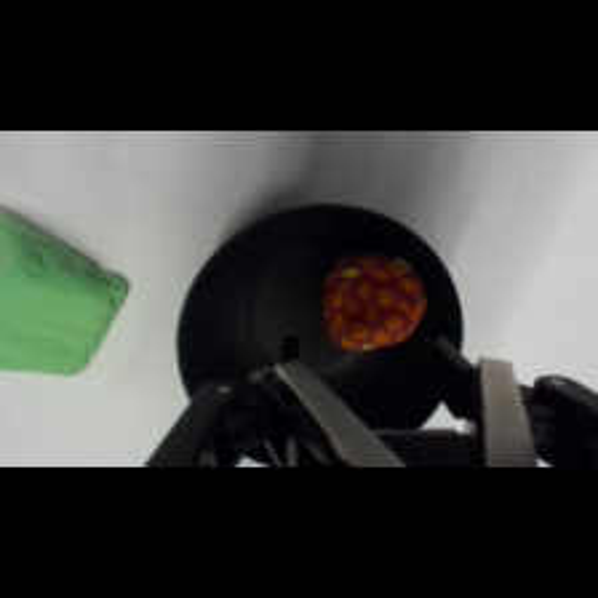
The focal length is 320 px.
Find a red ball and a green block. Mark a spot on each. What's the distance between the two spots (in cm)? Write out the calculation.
Red ball: pixel (375, 303), depth ~ 19.2 cm
Green block: pixel (54, 300), depth ~ 19.9 cm
Difference in the image plane ~ 19.6 cm
Depth difference = 19.9 - 19.2 = 0.7 cm
Distance = sqrt(difference in the image plane**2 + depth difference**2) = sqrt(19.6**2 + 0.7**2) = 19.6 cm
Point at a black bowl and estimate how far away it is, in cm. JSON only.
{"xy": [228, 300], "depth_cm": 22.1}
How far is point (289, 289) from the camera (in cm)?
24.0
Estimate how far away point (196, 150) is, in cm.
21.2
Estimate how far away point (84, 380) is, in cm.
24.6
